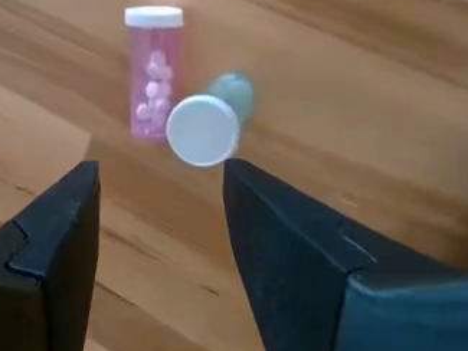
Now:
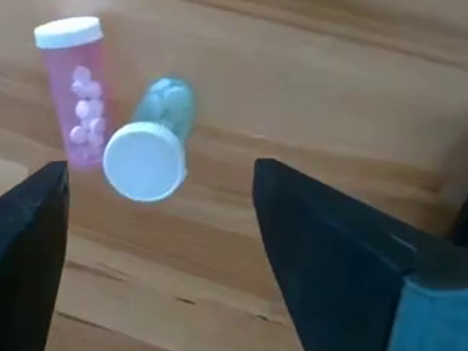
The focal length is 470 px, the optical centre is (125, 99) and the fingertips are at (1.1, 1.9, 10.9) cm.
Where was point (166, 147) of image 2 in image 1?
[226, 119]
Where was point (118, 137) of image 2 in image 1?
[185, 104]
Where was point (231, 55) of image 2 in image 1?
[294, 61]
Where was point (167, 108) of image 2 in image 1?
[229, 97]
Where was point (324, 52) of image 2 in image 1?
[381, 72]
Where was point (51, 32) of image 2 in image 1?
[139, 14]
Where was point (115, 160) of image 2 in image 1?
[178, 121]
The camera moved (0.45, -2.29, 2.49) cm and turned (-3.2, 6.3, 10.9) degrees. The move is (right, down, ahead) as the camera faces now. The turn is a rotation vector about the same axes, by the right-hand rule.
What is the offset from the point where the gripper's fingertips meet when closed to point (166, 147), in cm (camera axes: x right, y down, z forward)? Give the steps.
Match in image 1: (226, 119)
Lens distortion: small
Without the rotation = (226, 119) rotated by (3.2, -6.3, -10.9) degrees = (173, 78)
Shift in y = 78 - 147 = -69 px
Pixels from centre = 78 - 99 = -21 px
Depth = (focal length * move down - pixels from centre * move ahead) / shift = (470 * (-2.29) - (-21) * 2.49) / (-69) = (-1076.3 - (-52.29)) / (-69) = -1024.01 / (-69) = 14.8 cm
Right of the camera = (x - centre x) * depth / focal length = (166 - 125) * 14.8 / 470 = 1.3 cm
Down from the camera = (y - centre y) * depth / focal length = (147 - 99) * 14.8 / 470 = 1.5 cm
From the fingertips = (right, down, depth) - fingertips = (1.3, 1.5, 14.8) - (1.1, 1.9, 10.9) = (0.2, -0.4, 3.9) cm
Between the fingers? no
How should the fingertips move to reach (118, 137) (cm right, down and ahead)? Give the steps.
Match in image 1: (185, 104)
Lens distortion: small
Without the rotation = (185, 104) rotated by (3.2, -6.3, -10.9) degrees = (131, 71)
Shift in y = 71 - 137 = -66 px
Pixels from centre = 71 - 99 = -28 px
Depth = (focal length * move down - pixels from centre * move ahead) / shift = (470 * (-2.29) - (-28) * 2.49) / (-66) = (-1076.3 - (-69.72)) / (-66) = -1006.58 / (-66) = 15.3 cm
Right of the camera = (x - centre x) * depth / focal length = (118 - 125) * 15.3 / 470 = -0.2 cm
Down from the camera = (y - centre y) * depth / focal length = (137 - 99) * 15.3 / 470 = 1.2 cm
From the fingertips = (right, down, depth) - fingertips = (-0.2, 1.2, 15.3) - (1.1, 1.9, 10.9) = (-1.3, -0.7, 4.4) cm
Between the fingers? no
